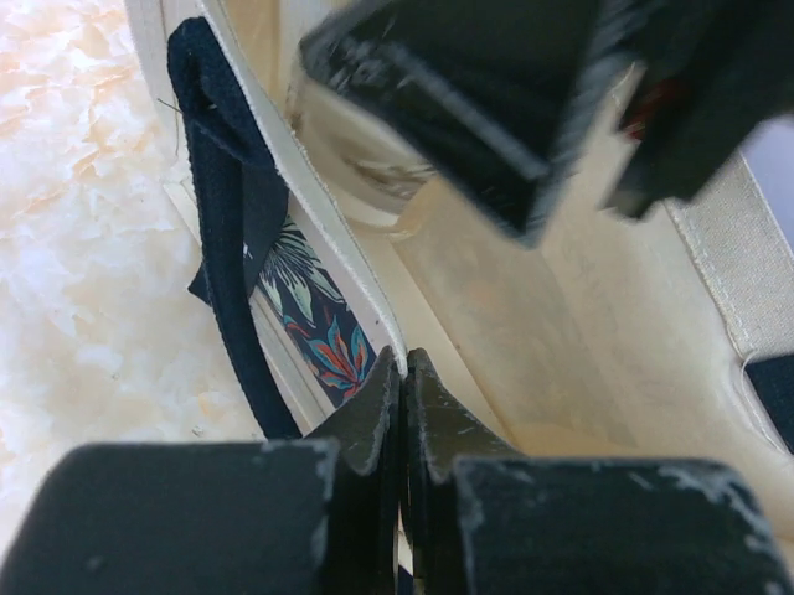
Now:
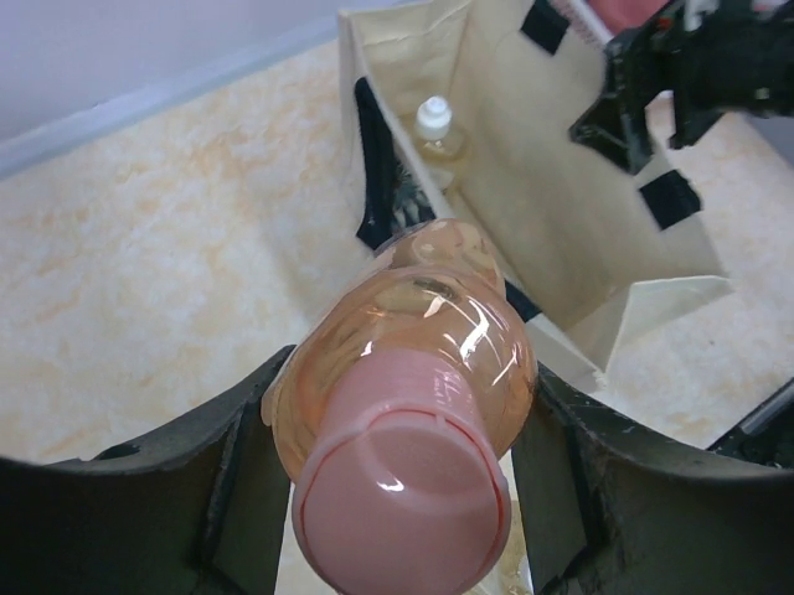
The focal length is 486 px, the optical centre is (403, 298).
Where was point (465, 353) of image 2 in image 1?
moved
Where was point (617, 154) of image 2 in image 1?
moved
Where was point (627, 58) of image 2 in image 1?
moved
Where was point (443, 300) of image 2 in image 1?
moved
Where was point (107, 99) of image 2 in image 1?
out of view
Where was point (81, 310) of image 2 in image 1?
out of view
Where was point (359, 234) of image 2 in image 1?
[195, 289]
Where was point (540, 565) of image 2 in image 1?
on the gripper
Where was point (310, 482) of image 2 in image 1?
moved
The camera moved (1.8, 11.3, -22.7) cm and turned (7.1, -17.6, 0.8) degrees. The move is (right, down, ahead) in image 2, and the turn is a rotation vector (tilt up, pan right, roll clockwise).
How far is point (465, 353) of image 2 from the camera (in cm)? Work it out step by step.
Match in image 1: it moved, so can't triangulate
Depth ≈ 11.2 cm
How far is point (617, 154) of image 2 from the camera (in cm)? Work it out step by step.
Match in image 1: it moved, so can't triangulate
Depth ≈ 36.8 cm
